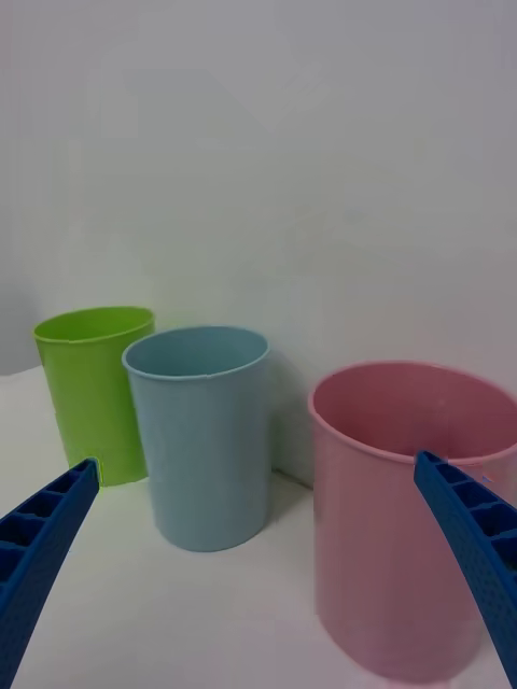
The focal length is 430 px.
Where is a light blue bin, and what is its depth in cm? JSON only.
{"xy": [206, 441], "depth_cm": 42.9}
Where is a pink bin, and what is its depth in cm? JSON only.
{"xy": [400, 517], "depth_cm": 28.8}
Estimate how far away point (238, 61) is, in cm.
45.3
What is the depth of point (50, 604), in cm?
42.5
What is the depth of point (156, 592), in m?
0.434
